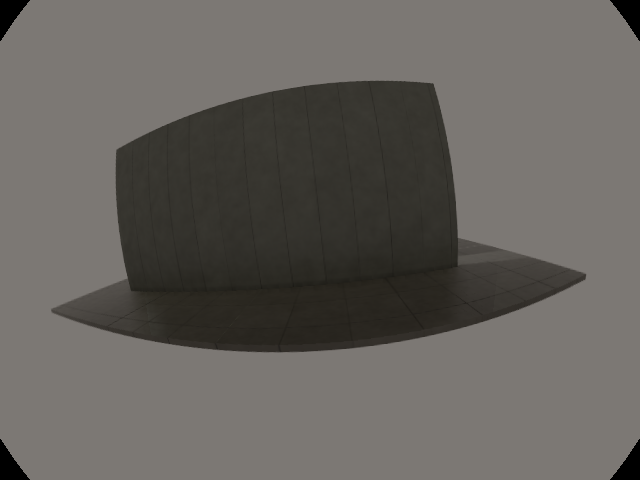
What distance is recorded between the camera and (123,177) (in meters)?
2.07

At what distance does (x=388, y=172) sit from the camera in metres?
1.94

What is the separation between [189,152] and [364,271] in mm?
2168

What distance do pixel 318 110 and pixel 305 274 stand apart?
5.112 ft

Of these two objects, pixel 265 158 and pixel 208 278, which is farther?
pixel 208 278

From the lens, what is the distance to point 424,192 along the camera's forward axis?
1947 mm

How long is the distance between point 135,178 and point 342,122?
2499mm

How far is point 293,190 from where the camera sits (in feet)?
6.58

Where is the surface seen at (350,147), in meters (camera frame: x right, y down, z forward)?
(0.277, -0.839, 1.931)

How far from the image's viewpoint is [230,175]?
6.609 ft

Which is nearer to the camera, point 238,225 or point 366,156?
point 366,156

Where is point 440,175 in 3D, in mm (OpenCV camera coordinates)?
(1161, -622, 1916)

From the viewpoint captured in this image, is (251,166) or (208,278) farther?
(208,278)

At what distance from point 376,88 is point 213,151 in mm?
1736

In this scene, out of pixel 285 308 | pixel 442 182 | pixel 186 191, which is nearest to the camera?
pixel 285 308

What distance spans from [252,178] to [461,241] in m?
3.24

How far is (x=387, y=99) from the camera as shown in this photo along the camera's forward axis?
6.049ft

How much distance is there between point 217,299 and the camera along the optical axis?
6.297 ft

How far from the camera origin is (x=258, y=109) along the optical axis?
1916mm

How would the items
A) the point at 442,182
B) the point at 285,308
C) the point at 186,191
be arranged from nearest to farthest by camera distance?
the point at 285,308, the point at 442,182, the point at 186,191

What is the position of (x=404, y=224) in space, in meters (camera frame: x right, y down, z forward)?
(0.781, -0.143, 1.997)

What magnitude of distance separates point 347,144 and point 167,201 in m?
1.98

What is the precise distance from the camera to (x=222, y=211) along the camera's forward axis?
2064mm
